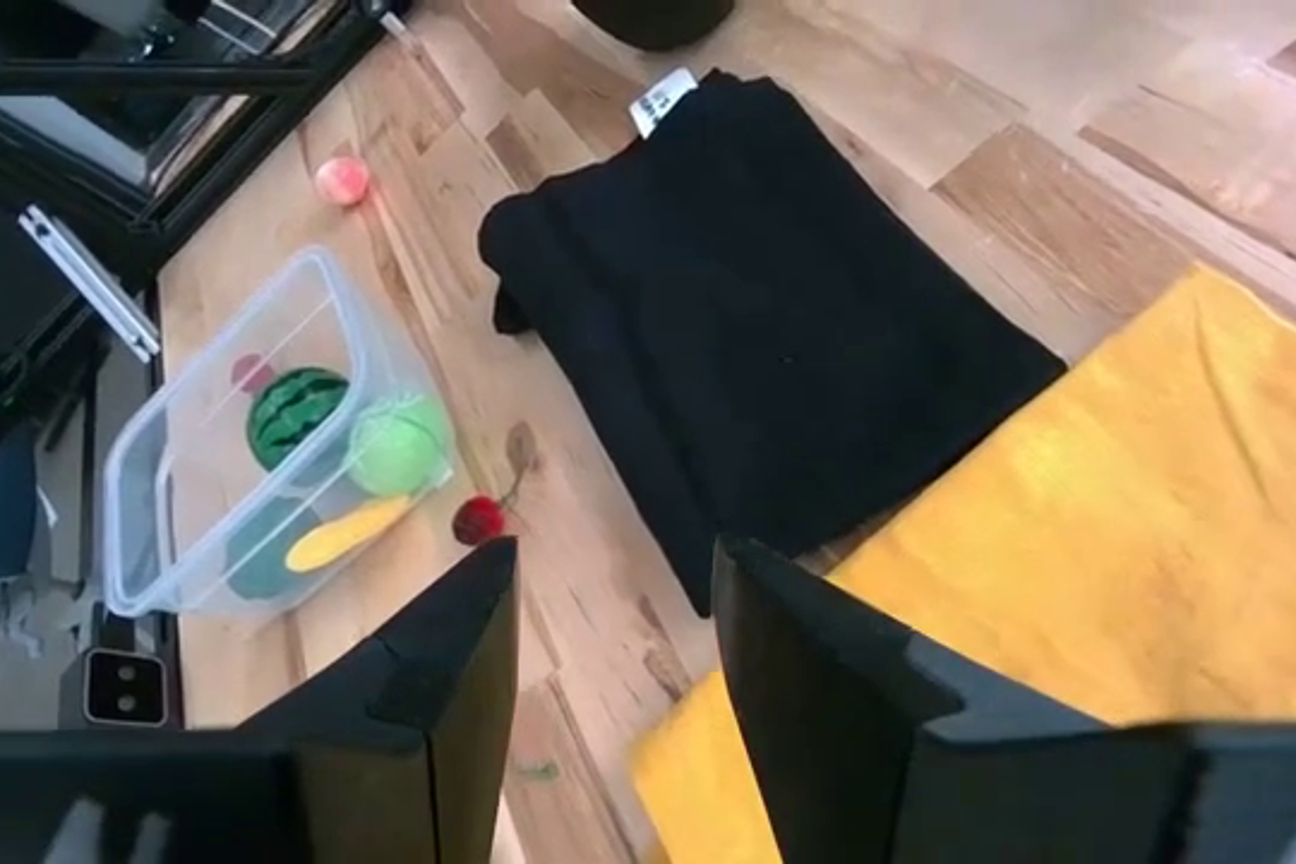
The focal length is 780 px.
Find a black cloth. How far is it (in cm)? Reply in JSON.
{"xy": [795, 368], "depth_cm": 28.5}
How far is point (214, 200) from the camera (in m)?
0.682
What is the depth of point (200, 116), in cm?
74.2
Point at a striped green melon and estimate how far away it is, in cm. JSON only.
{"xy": [301, 397], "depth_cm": 38.1}
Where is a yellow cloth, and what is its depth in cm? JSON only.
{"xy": [1095, 560], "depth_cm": 21.3}
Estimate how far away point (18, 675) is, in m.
1.642
